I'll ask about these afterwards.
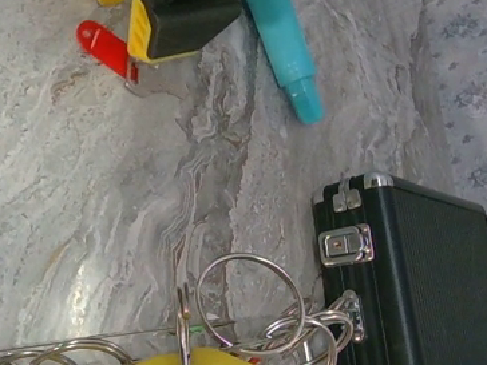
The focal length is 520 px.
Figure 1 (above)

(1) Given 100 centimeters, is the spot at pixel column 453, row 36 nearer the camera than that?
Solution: Yes
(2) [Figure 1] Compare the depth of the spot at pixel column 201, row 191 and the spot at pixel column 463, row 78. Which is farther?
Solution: spot at pixel column 463, row 78
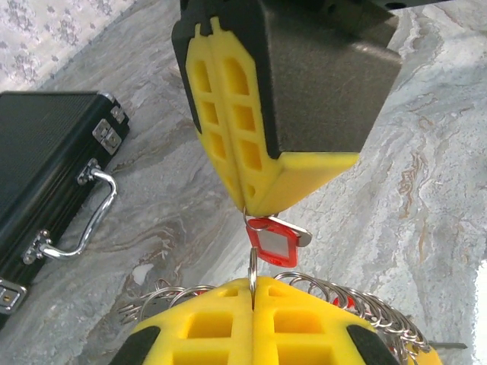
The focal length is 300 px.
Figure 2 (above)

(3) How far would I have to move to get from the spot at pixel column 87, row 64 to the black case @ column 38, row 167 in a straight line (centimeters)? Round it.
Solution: 35
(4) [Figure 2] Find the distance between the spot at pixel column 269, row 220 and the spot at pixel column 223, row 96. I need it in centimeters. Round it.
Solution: 5
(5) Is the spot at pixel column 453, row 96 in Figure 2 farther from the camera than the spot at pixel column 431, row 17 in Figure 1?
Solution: No
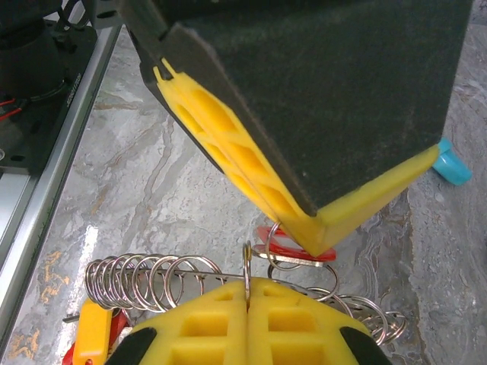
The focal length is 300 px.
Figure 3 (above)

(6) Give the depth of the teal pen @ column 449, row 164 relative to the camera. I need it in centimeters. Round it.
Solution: 30
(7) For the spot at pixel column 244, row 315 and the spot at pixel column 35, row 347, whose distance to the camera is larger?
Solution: spot at pixel column 35, row 347
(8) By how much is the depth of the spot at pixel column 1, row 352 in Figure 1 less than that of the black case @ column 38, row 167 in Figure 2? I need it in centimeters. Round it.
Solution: 9
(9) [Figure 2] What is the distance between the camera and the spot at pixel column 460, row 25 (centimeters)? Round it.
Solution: 39
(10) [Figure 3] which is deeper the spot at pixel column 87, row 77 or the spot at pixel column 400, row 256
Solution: spot at pixel column 87, row 77
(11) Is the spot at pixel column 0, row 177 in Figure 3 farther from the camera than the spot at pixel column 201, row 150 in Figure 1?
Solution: No
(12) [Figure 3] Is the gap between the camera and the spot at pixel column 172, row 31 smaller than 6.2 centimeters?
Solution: Yes
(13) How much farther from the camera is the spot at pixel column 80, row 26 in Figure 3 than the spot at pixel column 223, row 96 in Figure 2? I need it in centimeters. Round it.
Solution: 25
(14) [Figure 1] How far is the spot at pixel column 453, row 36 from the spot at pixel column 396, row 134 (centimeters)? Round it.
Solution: 27
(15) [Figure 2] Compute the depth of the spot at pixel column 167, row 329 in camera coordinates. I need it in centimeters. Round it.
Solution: 6
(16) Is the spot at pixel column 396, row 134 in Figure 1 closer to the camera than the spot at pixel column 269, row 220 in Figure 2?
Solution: No
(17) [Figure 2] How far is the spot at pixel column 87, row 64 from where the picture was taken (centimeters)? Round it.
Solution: 57
